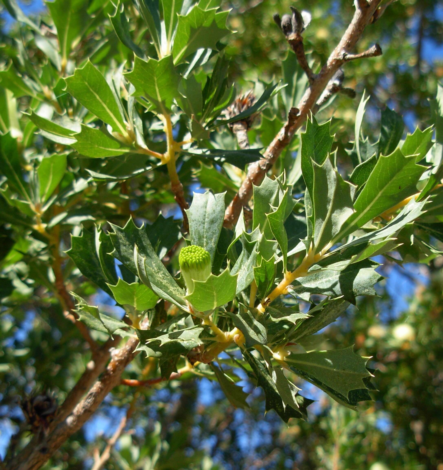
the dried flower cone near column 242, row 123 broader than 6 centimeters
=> no
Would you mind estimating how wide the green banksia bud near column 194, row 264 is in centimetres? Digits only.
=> 1.9
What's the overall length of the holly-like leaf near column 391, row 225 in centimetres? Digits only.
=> 6.5
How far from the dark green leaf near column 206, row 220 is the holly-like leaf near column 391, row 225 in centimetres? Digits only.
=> 11.6
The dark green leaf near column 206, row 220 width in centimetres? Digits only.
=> 2.2
